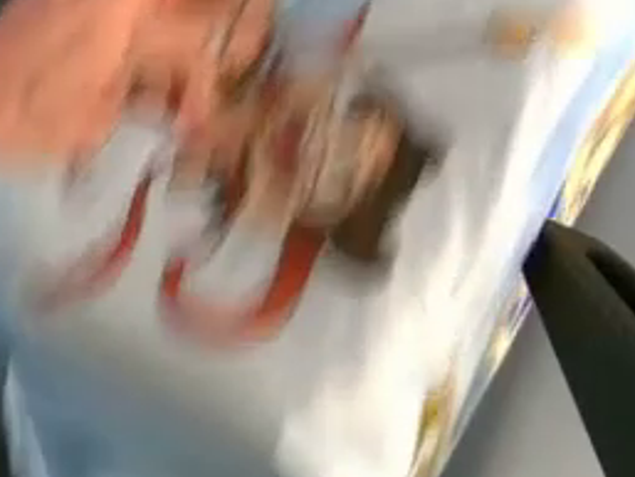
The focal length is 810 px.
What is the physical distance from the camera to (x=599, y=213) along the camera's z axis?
0.750ft

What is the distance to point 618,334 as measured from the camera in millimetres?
108

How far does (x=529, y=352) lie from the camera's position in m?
0.21

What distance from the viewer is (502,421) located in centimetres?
19.7

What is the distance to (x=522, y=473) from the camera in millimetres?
190

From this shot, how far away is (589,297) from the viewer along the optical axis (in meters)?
0.11
